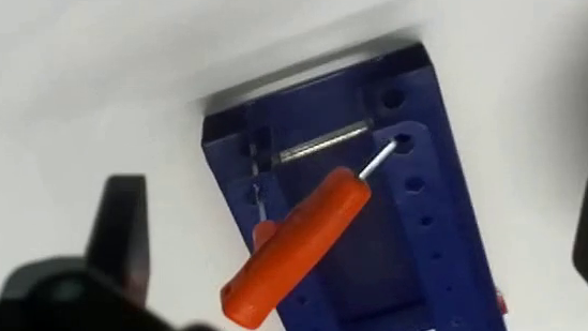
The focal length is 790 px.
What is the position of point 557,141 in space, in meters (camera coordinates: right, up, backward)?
(0.155, 0.014, -0.475)

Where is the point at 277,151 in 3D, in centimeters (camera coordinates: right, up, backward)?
(-0.9, 0.8, -43.2)

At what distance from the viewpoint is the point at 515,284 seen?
524mm

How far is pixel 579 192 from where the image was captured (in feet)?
1.624

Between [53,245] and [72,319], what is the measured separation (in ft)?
1.346

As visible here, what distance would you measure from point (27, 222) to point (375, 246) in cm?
21.6

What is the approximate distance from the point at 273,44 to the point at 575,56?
6.62 inches

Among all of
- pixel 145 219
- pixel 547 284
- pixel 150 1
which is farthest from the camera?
pixel 547 284

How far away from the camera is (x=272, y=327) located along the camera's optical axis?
1.729ft

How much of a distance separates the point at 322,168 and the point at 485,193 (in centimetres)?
11.7

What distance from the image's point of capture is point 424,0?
1.413ft

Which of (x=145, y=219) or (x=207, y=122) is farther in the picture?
(x=207, y=122)

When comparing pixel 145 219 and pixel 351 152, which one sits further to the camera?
pixel 351 152

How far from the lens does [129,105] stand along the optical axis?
1.476ft

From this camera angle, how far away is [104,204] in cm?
13.8

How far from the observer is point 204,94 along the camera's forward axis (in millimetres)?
450

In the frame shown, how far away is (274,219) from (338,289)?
8.8cm

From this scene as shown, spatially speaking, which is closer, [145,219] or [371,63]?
[145,219]

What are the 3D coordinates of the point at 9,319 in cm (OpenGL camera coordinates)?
(-4.0, -2.2, -10.8)

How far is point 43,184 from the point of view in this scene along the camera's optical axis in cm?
47.2

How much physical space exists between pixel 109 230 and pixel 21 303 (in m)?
0.023

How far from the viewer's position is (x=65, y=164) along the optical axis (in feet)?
1.528

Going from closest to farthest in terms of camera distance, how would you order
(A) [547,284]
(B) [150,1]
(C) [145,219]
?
(C) [145,219] < (B) [150,1] < (A) [547,284]
